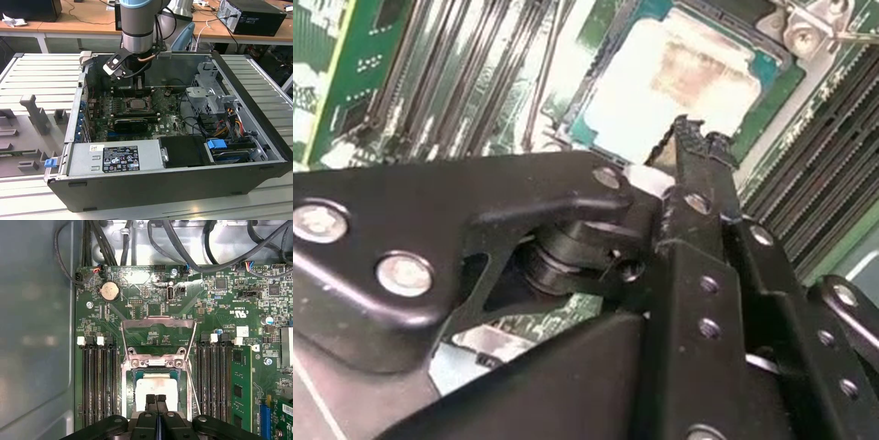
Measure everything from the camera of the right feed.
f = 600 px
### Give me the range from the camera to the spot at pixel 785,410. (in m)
Approx. 0.083 m

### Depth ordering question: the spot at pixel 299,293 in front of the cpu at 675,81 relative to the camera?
Yes

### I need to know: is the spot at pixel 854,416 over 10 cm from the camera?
No

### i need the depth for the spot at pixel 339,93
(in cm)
Approx. 16.1 cm

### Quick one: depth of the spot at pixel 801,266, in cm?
Approx. 21.6 cm

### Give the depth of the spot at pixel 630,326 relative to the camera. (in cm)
Approx. 8.4 cm

